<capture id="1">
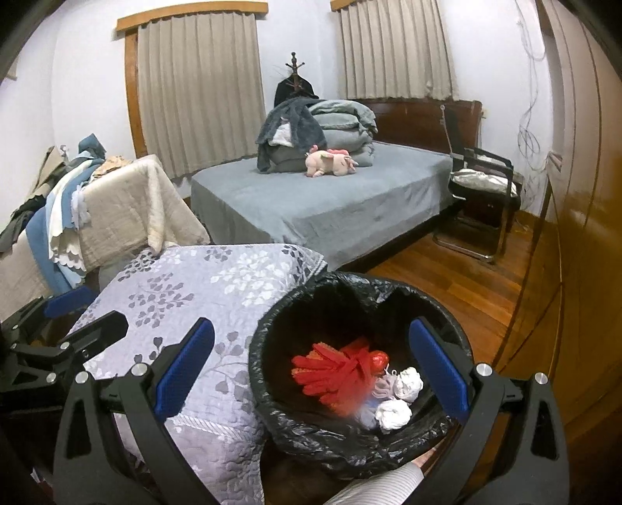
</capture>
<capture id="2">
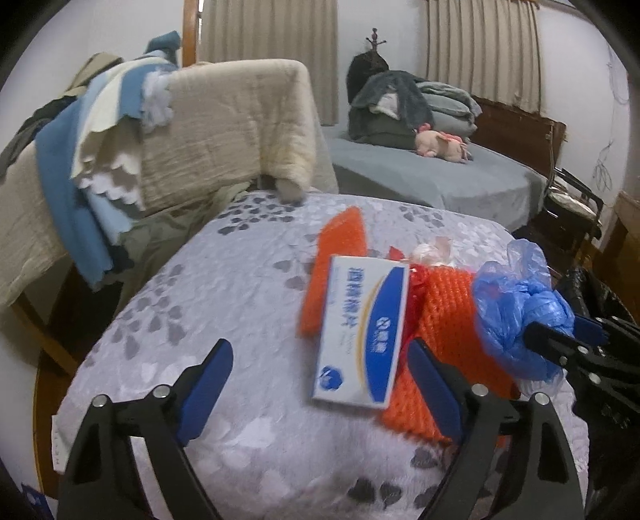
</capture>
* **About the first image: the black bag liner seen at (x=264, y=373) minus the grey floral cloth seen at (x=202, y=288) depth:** -22 cm.
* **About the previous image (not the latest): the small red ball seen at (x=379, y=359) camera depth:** 41 cm.
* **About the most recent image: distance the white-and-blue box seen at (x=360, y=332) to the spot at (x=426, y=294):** 8 cm.
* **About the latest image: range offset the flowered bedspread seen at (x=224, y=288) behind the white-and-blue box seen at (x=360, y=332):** 11 cm.
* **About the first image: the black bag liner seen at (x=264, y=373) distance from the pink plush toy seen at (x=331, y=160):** 126 cm.
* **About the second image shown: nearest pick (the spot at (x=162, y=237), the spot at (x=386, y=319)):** The spot at (x=386, y=319).
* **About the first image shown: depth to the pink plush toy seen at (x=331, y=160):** 131 cm.
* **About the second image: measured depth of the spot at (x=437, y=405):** 8 cm.
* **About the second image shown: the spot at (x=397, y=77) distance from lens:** 109 cm.
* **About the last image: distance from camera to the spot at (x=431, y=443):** 14 cm.
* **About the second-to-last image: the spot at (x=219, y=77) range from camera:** 200 cm.
